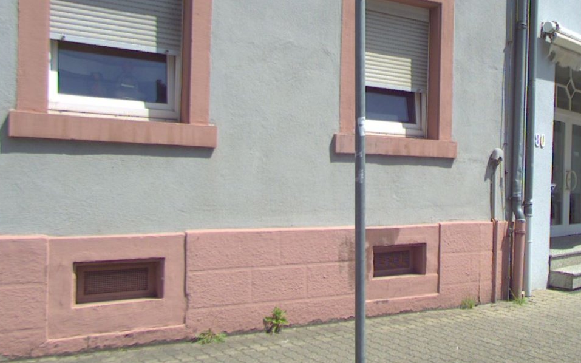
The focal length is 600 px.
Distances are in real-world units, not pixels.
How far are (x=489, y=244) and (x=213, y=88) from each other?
3365 millimetres

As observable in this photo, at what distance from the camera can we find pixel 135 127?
4.85m

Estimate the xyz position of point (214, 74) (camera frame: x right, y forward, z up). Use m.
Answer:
(-0.62, 5.14, 0.85)

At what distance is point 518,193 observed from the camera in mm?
6535

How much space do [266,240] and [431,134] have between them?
219 cm

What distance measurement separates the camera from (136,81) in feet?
17.3

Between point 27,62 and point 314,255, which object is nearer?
point 27,62

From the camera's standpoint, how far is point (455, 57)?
6.23m

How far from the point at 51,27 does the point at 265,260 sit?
2382 millimetres

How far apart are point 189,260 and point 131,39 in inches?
69.0

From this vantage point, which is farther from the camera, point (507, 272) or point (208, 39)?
point (507, 272)

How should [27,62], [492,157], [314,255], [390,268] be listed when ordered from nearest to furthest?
[27,62] < [314,255] < [390,268] < [492,157]

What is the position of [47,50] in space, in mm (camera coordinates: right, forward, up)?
(-1717, 4603, 909)

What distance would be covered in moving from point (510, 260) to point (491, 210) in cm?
61

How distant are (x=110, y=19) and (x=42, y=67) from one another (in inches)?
25.8

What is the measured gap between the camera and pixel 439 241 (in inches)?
239

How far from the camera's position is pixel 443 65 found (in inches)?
242

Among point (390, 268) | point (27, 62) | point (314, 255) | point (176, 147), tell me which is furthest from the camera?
point (390, 268)

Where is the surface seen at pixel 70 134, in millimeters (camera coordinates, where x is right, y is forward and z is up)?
(-1581, 4650, 331)

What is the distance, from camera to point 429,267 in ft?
19.8

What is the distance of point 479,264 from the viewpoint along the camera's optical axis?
6306 mm

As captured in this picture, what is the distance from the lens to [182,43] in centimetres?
515

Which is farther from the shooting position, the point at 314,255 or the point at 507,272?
the point at 507,272
